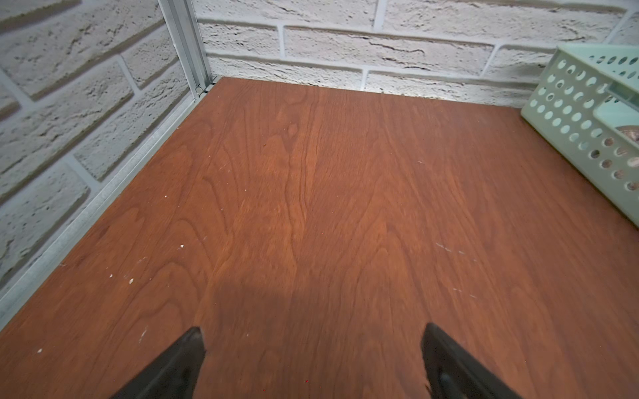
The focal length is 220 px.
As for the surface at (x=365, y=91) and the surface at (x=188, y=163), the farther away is the surface at (x=365, y=91).
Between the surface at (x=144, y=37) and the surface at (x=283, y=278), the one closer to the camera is the surface at (x=283, y=278).
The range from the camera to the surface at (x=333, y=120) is 12 inches.
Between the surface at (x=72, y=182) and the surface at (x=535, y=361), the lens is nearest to the surface at (x=535, y=361).
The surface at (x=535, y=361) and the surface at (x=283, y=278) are 7 inches apart.
